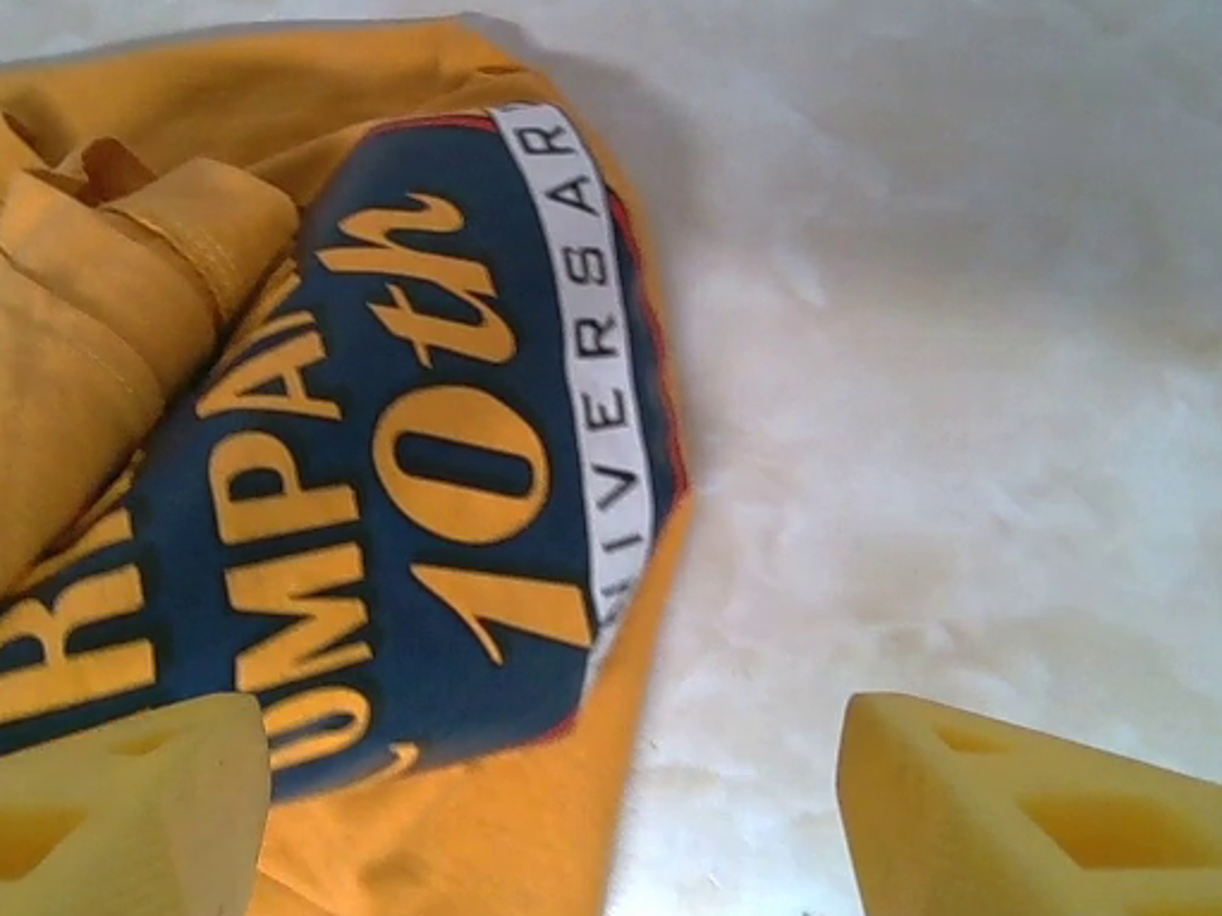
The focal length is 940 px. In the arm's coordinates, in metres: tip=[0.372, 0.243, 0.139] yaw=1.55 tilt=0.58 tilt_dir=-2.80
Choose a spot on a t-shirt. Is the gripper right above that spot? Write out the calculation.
T-shirt: pixel (230, 362)
Going straight down, the gripper lands at: (674, 587)
Gap right in the picture: about -0.065 m
Gap up in the picture: about 0.045 m
Picture right, in the arm's axes = (cos(yaw), sin(yaw)) = (cos(1.55), sin(1.55)) = (0.021, 1.000)
Picture up, in the arm's axes = (-sin(yaw), cos(yaw)) = (-1.000, 0.021)
Move = gap right * picture right + gap up * picture up = -0.065 * (0.021, 1.000) + 0.045 * (-1.000, 0.021) = (-0.046, -0.064) m
Target = tip + move = (0.372, 0.243) + (-0.046, -0.064) = (0.326, 0.179) m
Length of the move = sqrt((-0.046)^2 + (-0.064)^2) = 0.079 m
Lined up (within 0.02 m)? 0.079 >= 0.02, so no
